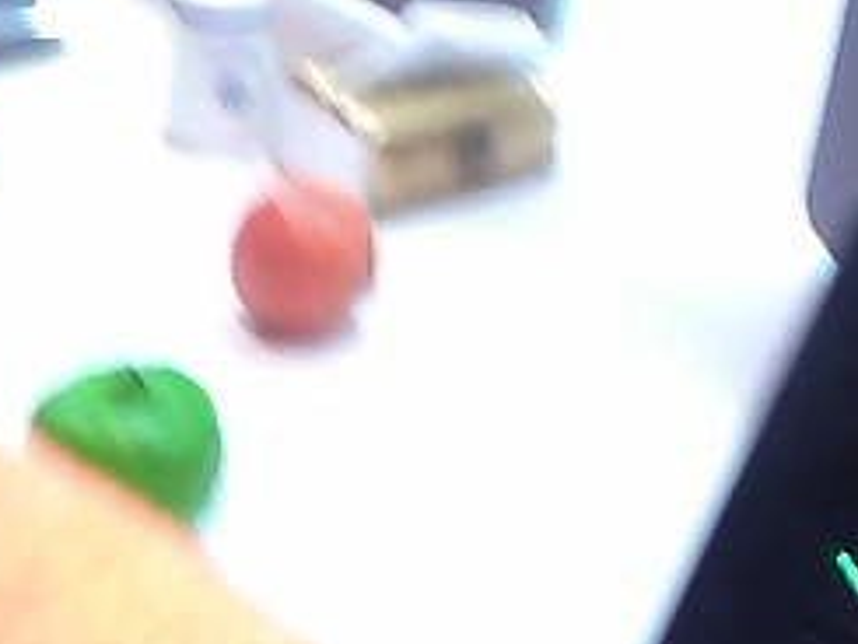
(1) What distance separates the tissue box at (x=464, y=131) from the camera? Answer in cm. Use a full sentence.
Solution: Judging by eye, the tissue box at (x=464, y=131) is 85.1 cm from the camera.
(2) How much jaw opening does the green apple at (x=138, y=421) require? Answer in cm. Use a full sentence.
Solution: Side to side, the width of the green apple at (x=138, y=421) is about 6.2 cm.
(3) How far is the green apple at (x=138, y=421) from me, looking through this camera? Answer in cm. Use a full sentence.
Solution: The green apple at (x=138, y=421) is at a depth of 57.1 cm.
